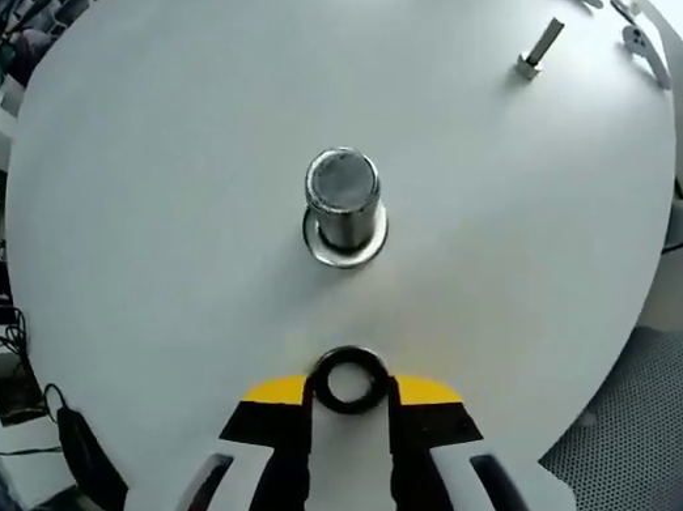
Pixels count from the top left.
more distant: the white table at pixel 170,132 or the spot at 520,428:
The white table at pixel 170,132.
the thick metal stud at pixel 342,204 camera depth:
7 cm.
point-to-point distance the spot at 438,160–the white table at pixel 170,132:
17 cm.
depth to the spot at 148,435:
12 cm.
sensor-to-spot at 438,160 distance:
14 cm.
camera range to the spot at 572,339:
12 cm.
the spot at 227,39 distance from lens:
16 cm.
